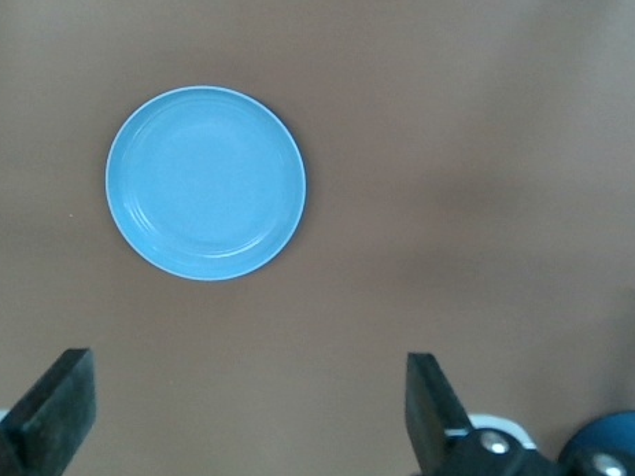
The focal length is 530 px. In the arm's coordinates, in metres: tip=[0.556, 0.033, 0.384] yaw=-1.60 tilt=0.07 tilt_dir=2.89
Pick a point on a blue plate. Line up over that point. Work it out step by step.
Blue plate: pixel (206, 170)
Spot straight below the gripper: (281, 161)
Gap right in the image ≈ -0.077 m
Gap up in the image ≈ -0.010 m
Image right, in the arm's axes = (cos(yaw), sin(yaw)) = (cos(-1.60), sin(-1.60)) = (-0.029, -1.000)
Image up, in the arm's axes = (-sin(yaw), cos(yaw)) = (1.000, -0.029)
Move = gap right × image right + gap up × image up = -0.077 × (-0.029, -1.000) + (-0.010) × (1.000, -0.029) = (-0.008, 0.077) m
New position = tip + move = (0.556, 0.033) + (-0.008, 0.077) = (0.548, 0.110) m
Distance to move = √((-0.008)² + 0.077²) = 0.077 m
Lined up before the move (within 0.02 m)? 0.077 ≥ 0.02, so no
